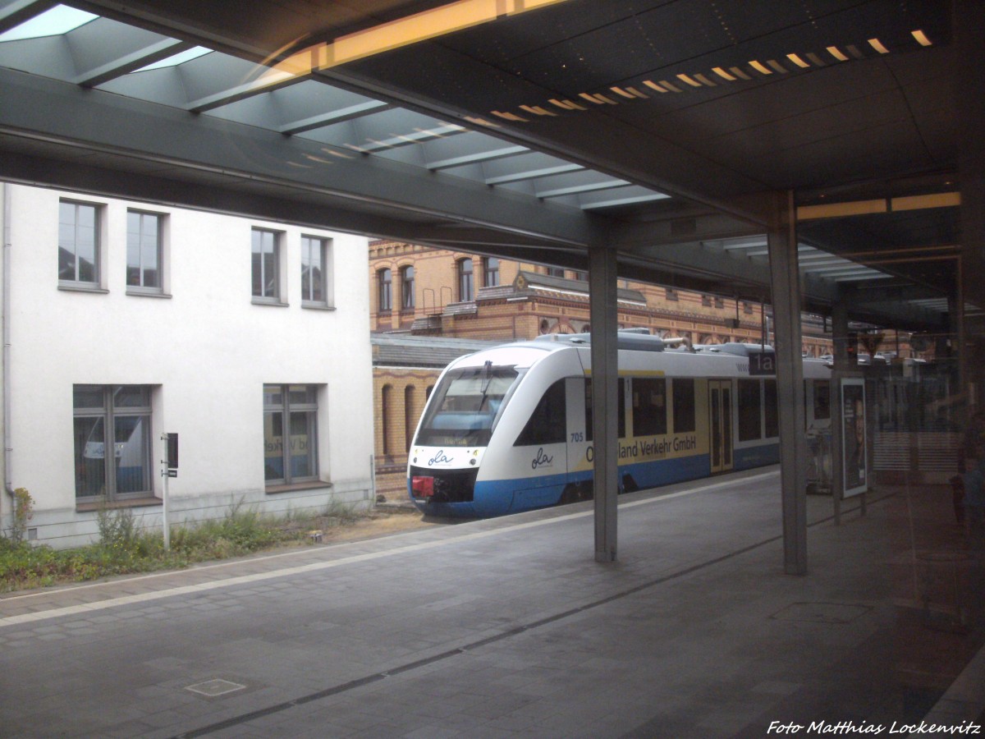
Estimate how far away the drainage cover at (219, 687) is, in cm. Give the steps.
Edge pixels: (184, 688), (246, 685)
Real size ≈ 38.5 cm
Apparent size = √((246 − 184)² + (688 − 685)²) = 62 px
Focal length ≈ 920 px
Depth = focal length × real size / apparent size = 920 × 38.5 / 62 = 571.3 cm
